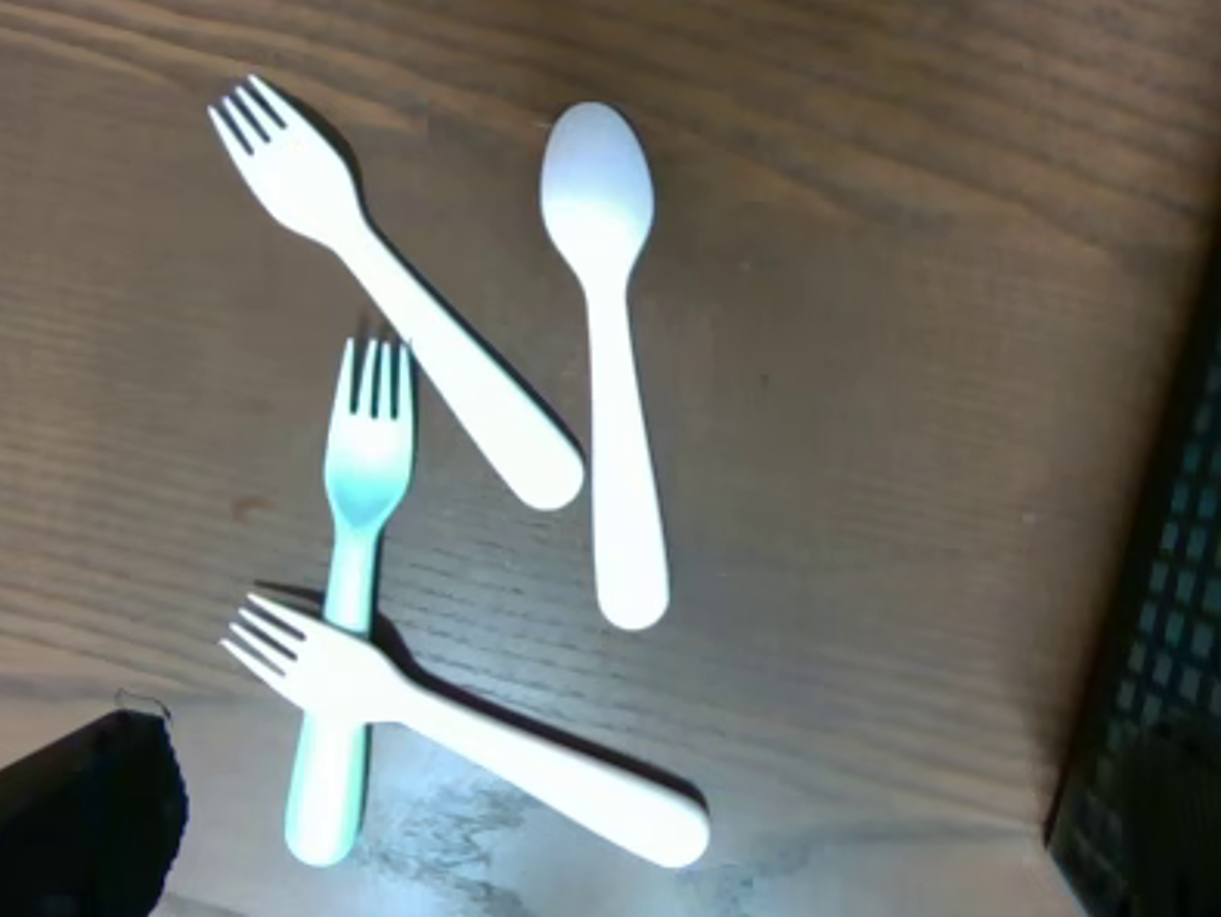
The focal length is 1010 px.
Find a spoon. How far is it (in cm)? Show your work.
Position in the image: (596, 162)
Endpoints: (592, 103), (613, 623)
Size in the image = √((613 - 592)² + (623 - 103)²) = 520 px
Real size ≈ 16.0 cm
Depth = focal length × real size / size in the image = 1010 × 16.0 / 520 = 31.1 cm
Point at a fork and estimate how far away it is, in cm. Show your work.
Position in the image: (311, 661)
Endpoints: (229, 625), (702, 851)
Size in the image = √((702 - 229)² + (851 - 625)²) = 524 px
Real size ≈ 16.2 cm
Depth = focal length × real size / size in the image = 1010 × 16.2 / 524 = 31.2 cm
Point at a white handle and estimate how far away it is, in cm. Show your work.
Position in the image: (519, 438)
Endpoints: (356, 234), (569, 500)
Size in the image = √((569 - 356)² + (500 - 234)²) = 341 px
Real size ≈ 10.4 cm
Depth = focal length × real size / size in the image = 1010 × 10.4 / 341 = 30.8 cm
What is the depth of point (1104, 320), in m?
0.32
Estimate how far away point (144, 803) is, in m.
0.09
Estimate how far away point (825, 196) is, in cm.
31.4
